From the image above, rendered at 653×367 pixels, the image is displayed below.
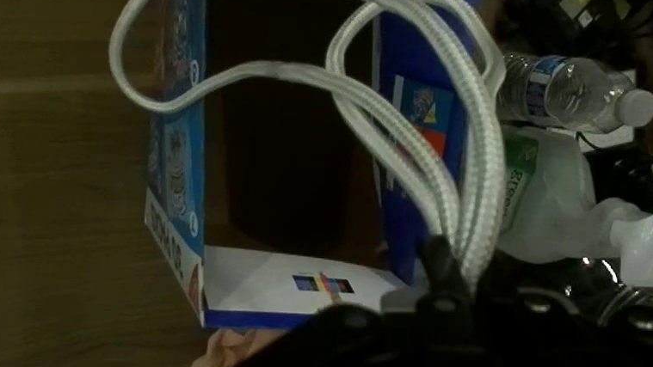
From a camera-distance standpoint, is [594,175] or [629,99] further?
[594,175]

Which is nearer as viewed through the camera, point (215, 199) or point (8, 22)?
point (8, 22)

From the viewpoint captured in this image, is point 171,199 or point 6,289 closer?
point 171,199

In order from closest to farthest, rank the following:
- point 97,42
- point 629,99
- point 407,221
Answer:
point 407,221 → point 629,99 → point 97,42

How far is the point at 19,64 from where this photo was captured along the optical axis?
0.498m

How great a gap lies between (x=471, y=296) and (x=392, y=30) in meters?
0.290

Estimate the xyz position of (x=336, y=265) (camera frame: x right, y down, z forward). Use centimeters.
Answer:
(0.7, 5.7, 43.7)

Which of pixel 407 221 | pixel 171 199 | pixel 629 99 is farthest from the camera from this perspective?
pixel 629 99

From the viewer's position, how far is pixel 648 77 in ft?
2.311

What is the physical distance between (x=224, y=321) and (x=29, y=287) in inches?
10.76

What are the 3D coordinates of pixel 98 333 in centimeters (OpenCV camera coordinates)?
(-20.5, 13.5, 57.1)

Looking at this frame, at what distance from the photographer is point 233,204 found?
0.576 metres

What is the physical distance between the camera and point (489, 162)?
6.46 inches

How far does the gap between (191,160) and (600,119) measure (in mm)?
334

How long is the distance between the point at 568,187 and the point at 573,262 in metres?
0.126

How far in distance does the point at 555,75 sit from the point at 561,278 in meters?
0.225

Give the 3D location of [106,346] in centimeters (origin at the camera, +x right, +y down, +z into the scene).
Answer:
(-20.0, 14.9, 57.7)

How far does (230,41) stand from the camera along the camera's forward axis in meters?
0.541

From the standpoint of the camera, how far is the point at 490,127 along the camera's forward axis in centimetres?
16.5

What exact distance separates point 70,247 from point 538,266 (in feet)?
1.467

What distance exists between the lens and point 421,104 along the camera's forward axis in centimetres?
39.9

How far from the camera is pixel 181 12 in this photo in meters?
0.355

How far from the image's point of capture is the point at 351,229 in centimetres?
61.8
